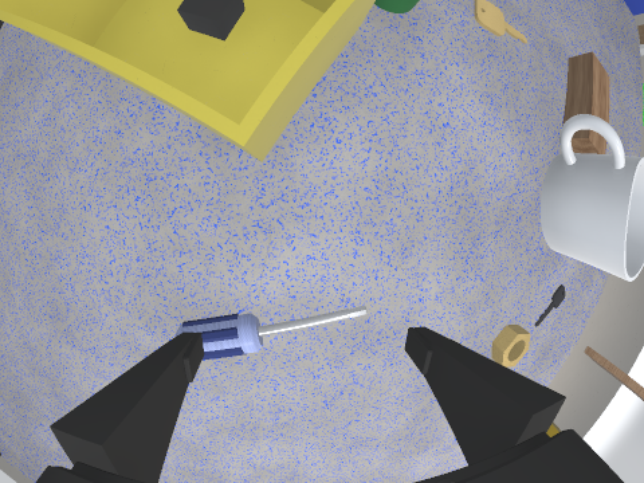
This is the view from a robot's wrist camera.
- Going by depth from the camera, is the key at (494,20) the nearer one relative to the nut at (507,341)? Write 1 for yes and 0 for no.
- 1
- Compare the depth of the cube at (211,16) and point (360,63); which is closer to the camera?
- The cube at (211,16).
- Estimate the distance from the camera to the block at (569,105). Roughly is fine. Spell it out.
- Sixteen centimetres.
- Length of the straight line joining the nut at (507,341) and the screwdriver at (247,333)? Roughly is fine. Spell it out.
- Twenty centimetres.
- distance camera the mug at (582,203)
Roughly is fine. Spell it out.
- Fourteen centimetres.
- The screwdriver at (247,333) is how far from the camera? Roughly is fine. Spell it out.
- Fourteen centimetres.
- what is distance of point (160,259) to the camera
Roughly is fine. Spell it out.
- Fifteen centimetres.
